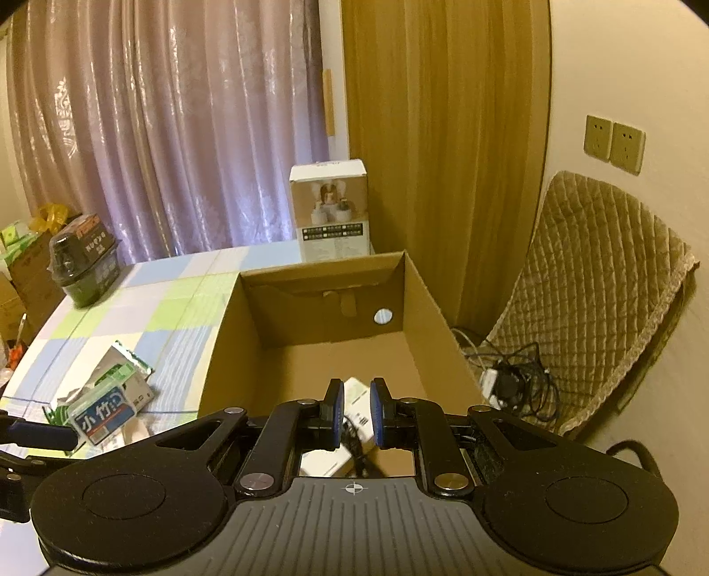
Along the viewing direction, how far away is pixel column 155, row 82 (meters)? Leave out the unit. 1.014
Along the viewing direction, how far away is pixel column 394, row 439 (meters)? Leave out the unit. 0.091
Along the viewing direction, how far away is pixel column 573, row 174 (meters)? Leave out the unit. 0.553
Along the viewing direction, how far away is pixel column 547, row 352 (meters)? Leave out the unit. 0.660
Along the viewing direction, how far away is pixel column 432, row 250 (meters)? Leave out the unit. 0.792
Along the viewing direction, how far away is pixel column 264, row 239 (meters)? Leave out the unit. 1.575
